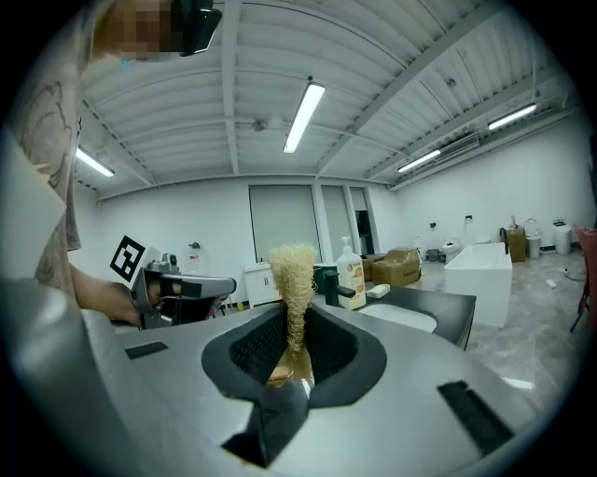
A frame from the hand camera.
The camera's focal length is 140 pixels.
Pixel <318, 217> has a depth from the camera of 3.6m.
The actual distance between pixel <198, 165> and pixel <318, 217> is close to 3.1m.
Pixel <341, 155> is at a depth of 3.0m.
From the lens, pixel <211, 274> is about 2.6m away.
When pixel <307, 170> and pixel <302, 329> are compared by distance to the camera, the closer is pixel <302, 329>.
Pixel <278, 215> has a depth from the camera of 3.4m.
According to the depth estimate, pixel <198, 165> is 2.5m from the camera.
